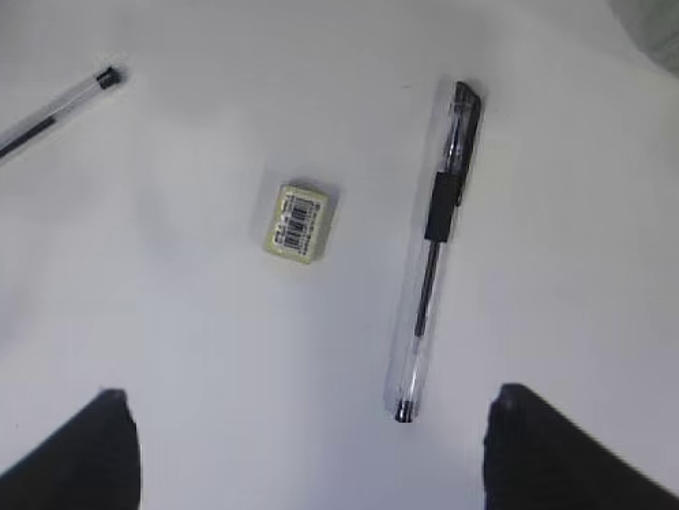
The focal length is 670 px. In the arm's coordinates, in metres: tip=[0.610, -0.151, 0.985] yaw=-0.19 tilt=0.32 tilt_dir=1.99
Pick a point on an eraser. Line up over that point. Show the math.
Eraser: at (302, 222)
Where the gripper would land: (374, 254)
Error right in the image ≈ -0.032 m
Error up in the image ≈ 0.014 m
Image right, in the arm's axes = (cos(yaw), sin(yaw)) = (cos(-0.19), sin(-0.19)) = (0.982, -0.189)
Image up, in the arm's axes = (-sin(yaw), cos(yaw)) = (0.189, 0.982)
Move = error right * image right + error up * image up = -0.032 * (0.982, -0.189) + 0.014 * (0.189, 0.982) = (-0.029, 0.020) m
New position = tip + move = (0.610, -0.151) + (-0.029, 0.020) = (0.581, -0.131) m
Length of the move = sqrt((-0.029)^2 + 0.020^2) = 0.035 m
Lined up before the move (within 0.02 m)? 0.035 >= 0.02, so no
